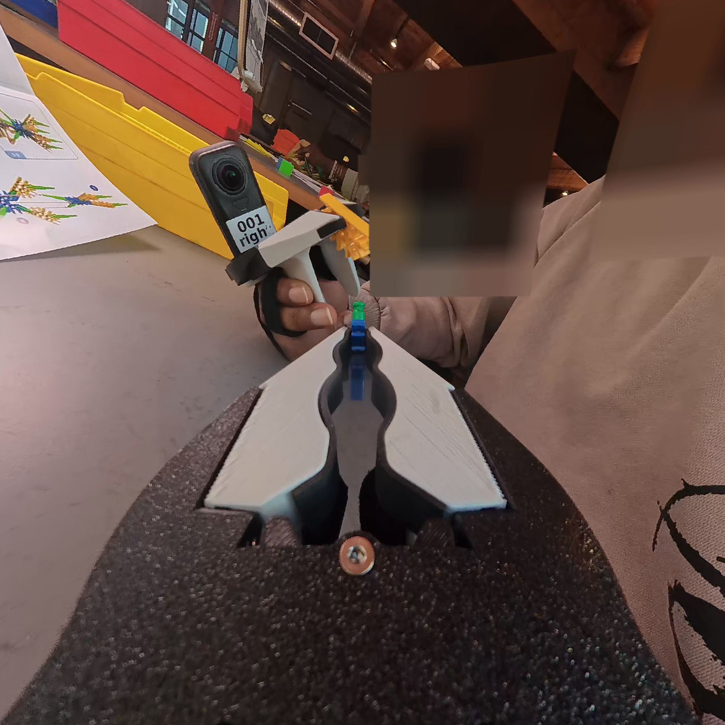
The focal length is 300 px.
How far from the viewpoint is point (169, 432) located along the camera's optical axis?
0.185 meters

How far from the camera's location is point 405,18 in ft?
13.476

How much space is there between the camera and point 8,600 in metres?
0.106

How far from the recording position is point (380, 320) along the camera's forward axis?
38.2 centimetres

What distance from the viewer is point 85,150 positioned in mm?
351

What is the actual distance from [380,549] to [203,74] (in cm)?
79.8

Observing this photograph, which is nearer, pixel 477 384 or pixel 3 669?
pixel 3 669

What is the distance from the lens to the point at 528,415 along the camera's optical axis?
0.971 ft

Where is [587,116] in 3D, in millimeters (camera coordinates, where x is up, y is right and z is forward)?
(2659, 2439, 3293)

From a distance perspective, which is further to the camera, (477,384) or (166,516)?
(477,384)

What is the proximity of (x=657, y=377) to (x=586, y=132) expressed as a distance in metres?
4.662

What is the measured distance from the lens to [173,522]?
0.198 feet

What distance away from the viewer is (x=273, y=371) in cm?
28.6

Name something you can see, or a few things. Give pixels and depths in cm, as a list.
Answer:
- printed sheet (51,188): 28.3 cm

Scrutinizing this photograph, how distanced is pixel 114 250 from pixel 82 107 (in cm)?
16.7

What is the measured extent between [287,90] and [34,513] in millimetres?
6458

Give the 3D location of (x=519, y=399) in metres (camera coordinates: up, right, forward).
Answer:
(-0.038, 0.160, 0.311)

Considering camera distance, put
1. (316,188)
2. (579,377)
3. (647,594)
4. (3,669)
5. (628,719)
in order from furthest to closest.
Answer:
1. (316,188)
2. (579,377)
3. (647,594)
4. (3,669)
5. (628,719)
